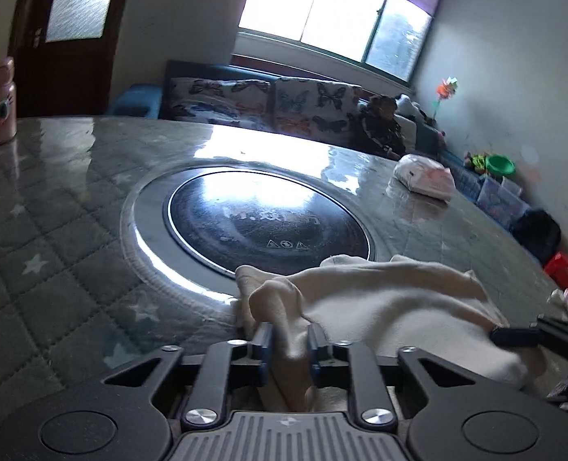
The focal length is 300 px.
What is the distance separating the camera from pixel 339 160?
1.951ft

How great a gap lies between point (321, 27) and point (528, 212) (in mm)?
2379

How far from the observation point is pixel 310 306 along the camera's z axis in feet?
0.66

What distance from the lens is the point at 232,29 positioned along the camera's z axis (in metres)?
1.67

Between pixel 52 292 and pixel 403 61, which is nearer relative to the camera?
pixel 52 292

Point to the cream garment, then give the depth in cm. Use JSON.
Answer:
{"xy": [390, 296], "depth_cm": 22.9}

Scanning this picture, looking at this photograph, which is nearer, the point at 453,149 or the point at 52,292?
the point at 52,292

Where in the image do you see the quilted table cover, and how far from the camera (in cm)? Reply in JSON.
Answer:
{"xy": [44, 255], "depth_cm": 19.1}

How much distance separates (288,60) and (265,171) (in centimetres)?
241.7

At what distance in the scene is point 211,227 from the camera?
0.29 meters

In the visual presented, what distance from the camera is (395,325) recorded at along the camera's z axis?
0.21 m

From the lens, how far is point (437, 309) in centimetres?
24.2

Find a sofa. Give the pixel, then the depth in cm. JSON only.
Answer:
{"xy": [255, 101], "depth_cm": 174.7}

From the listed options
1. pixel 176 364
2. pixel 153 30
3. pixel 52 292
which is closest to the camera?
pixel 176 364

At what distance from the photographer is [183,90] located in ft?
5.14

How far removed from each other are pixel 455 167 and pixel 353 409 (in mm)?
2652

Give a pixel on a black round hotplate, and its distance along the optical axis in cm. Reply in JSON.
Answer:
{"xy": [268, 223], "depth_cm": 32.7}

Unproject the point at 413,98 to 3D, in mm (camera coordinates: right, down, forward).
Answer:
(1424, -1507, 2936)

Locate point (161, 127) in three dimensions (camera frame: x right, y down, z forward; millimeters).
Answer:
(-228, -196, 510)

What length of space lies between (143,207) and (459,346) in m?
0.32

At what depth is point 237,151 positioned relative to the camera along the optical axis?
48.3 centimetres
